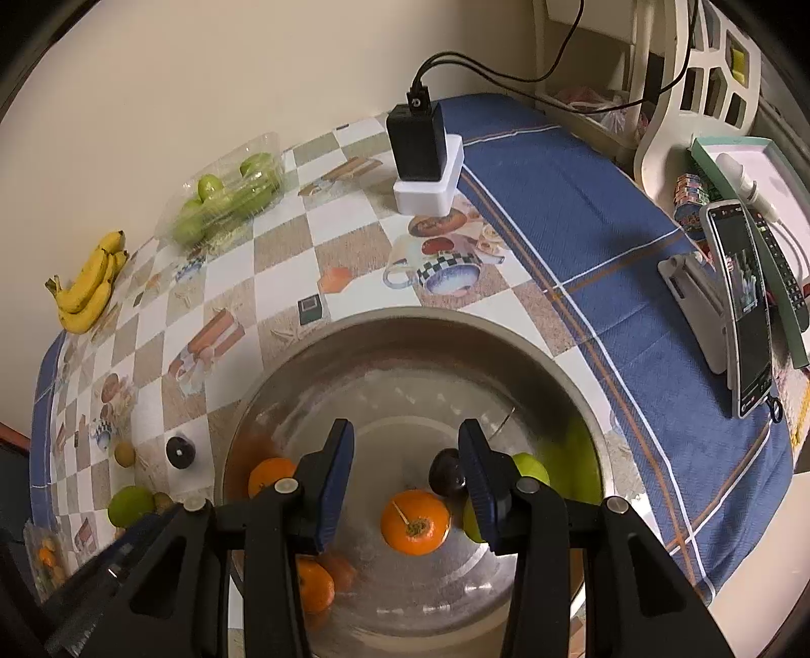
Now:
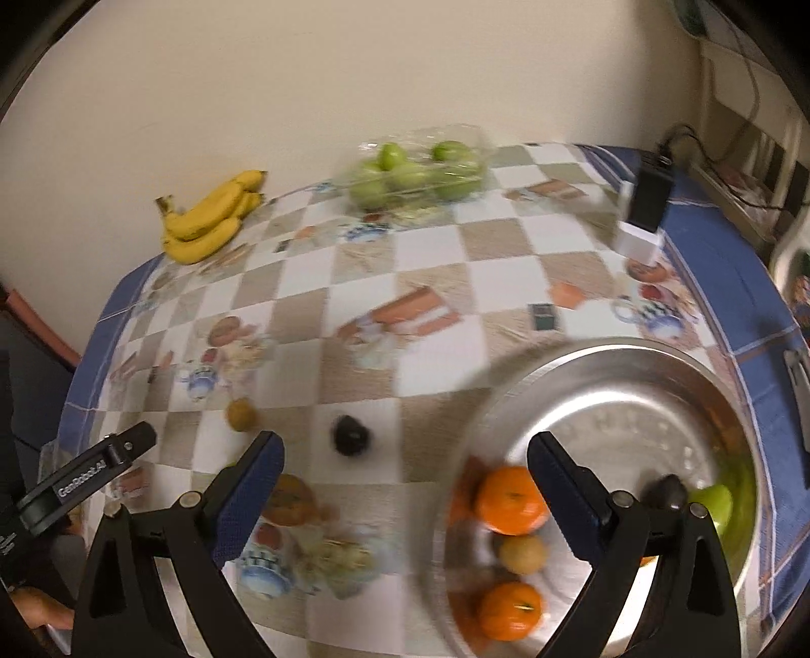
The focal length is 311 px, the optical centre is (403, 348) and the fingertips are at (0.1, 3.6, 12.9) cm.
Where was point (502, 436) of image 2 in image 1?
[276, 431]
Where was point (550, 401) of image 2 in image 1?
[308, 391]
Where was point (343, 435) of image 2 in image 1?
[173, 454]
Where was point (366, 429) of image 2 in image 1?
[190, 445]
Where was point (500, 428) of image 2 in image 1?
[270, 425]
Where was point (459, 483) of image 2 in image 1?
[231, 479]
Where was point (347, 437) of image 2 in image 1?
[176, 455]
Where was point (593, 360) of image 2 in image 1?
[331, 343]
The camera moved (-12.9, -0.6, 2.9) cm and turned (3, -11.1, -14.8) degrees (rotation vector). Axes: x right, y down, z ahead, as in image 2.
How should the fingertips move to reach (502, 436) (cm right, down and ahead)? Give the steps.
Same point in image 1: (276, 431)
Lens distortion: too large to triangulate
Depth ≈ 17.5 cm
Right of the camera ≈ 6.0 cm
Down from the camera ≈ 5.3 cm
From the fingertips = (right, down, depth) − fingertips = (6.0, 5.3, 17.5) − (0.1, 3.6, 12.9) = (5.9, 1.7, 4.6) cm
If I closed now, would that point be between the fingertips? no
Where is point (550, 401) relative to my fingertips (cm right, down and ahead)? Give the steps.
Same point in image 1: (308, 391)
Lens distortion: too large to triangulate
Depth ≈ 18.1 cm
Right of the camera ≈ 9.4 cm
Down from the camera ≈ 3.4 cm
From the fingertips = (right, down, depth) − fingertips = (9.4, 3.4, 18.1) − (0.1, 3.6, 12.9) = (9.3, -0.2, 5.2) cm
If I closed now, would that point be between the fingertips? no
